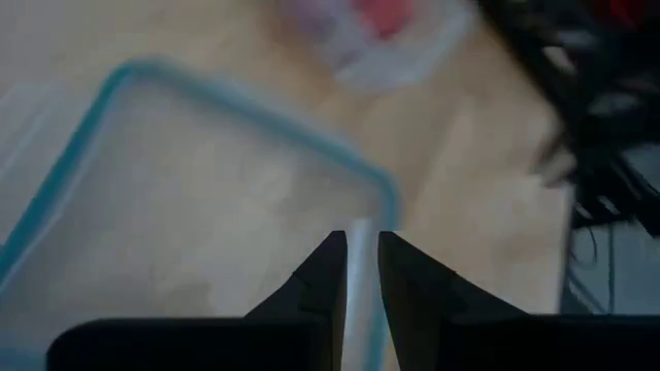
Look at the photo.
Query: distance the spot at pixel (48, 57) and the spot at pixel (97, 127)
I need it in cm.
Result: Estimated: 4.8 cm.
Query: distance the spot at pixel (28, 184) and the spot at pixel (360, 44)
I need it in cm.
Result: Estimated: 29.7 cm.
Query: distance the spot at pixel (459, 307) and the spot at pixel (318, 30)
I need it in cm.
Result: Estimated: 31.4 cm.
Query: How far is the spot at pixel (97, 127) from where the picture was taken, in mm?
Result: 196 mm from the camera.
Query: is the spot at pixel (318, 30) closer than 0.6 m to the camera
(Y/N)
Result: Y
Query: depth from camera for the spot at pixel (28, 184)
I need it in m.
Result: Maybe 0.172 m.
